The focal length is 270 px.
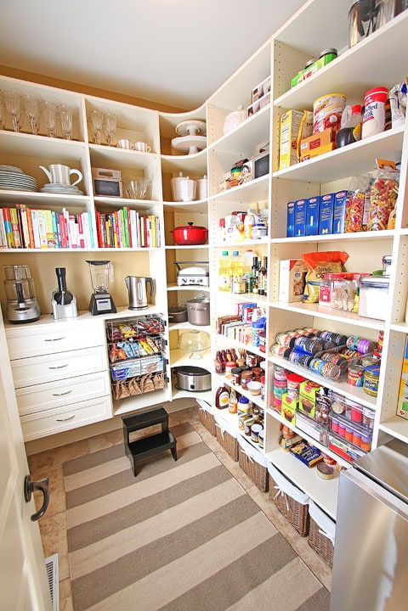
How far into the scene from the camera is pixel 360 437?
3.69 ft

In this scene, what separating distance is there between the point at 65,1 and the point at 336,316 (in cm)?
196

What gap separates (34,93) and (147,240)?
3.56 ft

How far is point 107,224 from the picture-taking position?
1.94 m

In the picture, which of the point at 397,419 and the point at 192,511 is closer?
the point at 397,419

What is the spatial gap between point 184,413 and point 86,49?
9.13ft

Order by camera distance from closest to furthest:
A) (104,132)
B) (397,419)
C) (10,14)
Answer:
(397,419)
(10,14)
(104,132)

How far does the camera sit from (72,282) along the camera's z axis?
2.13 metres

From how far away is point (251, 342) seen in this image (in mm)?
1758

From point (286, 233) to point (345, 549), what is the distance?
1327mm

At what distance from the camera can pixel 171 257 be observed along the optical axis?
247 cm

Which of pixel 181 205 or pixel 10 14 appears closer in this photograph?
pixel 10 14

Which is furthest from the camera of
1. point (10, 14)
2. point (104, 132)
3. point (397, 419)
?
point (104, 132)

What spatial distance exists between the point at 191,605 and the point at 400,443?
1107 millimetres

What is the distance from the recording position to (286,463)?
153 centimetres

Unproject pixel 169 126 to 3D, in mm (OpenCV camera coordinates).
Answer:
(-273, -1425, 2133)

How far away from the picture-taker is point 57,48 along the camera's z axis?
1.61 meters

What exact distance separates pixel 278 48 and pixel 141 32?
2.63 feet

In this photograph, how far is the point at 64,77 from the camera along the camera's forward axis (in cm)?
186

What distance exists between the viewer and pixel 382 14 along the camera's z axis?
2.96ft

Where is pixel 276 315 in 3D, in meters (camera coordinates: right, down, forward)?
(0.41, 0.05, 1.51)

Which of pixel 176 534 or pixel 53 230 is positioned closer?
pixel 176 534

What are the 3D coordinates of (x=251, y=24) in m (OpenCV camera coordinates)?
(0.26, -1.56, 1.49)
